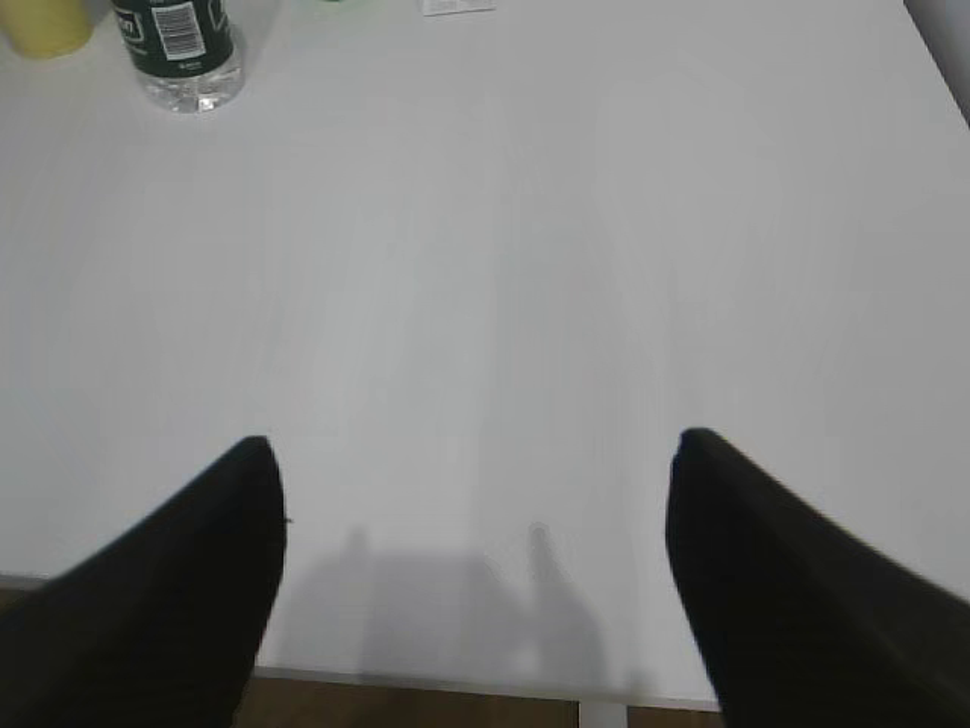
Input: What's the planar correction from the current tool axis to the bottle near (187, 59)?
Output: left: 149 millimetres / up: 42 millimetres
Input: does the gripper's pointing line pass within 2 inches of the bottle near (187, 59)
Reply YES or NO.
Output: NO
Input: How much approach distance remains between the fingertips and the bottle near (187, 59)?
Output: 327 millimetres
